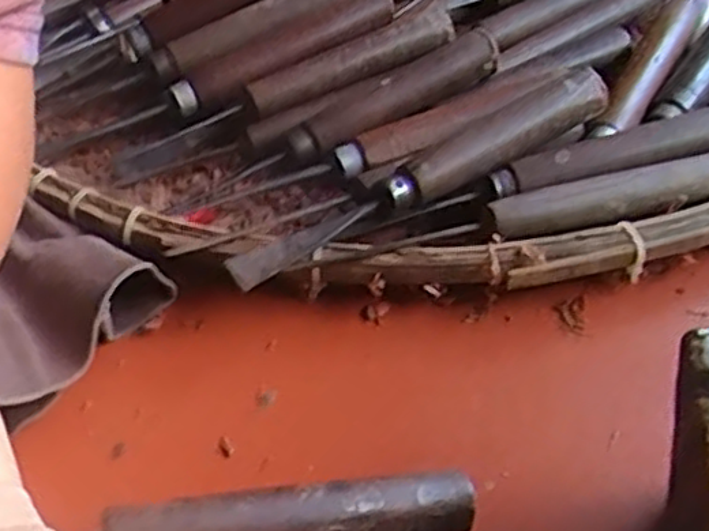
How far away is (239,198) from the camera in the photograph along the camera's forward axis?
0.379 meters

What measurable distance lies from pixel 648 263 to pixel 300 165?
14.7cm

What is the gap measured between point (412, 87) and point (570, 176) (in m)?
0.089

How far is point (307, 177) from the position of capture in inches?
14.85

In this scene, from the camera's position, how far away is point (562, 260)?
326mm

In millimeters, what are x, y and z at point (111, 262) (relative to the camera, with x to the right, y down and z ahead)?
(-88, -1, 316)

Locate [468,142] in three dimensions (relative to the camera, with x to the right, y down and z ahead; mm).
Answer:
(44, -48, 346)

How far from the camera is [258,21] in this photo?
0.420 meters

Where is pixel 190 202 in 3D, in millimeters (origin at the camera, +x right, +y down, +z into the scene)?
(-71, -27, 376)

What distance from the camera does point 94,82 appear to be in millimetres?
424

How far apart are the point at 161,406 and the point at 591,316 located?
0.164 meters

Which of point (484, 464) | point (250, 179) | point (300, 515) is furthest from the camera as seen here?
point (250, 179)

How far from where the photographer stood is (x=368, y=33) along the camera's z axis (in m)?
0.406

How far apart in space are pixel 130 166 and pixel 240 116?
0.054 m

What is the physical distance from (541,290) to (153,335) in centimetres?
14.7

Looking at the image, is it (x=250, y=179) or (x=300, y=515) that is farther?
(x=250, y=179)

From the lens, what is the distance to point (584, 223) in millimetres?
335

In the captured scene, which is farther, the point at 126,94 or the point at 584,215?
the point at 126,94

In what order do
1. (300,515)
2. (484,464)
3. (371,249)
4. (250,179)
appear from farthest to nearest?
(250,179)
(371,249)
(484,464)
(300,515)

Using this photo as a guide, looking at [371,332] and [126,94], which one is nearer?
[371,332]

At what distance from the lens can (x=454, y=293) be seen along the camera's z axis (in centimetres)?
33.3

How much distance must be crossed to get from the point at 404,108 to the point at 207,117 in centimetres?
8.9

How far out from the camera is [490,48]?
0.406 meters
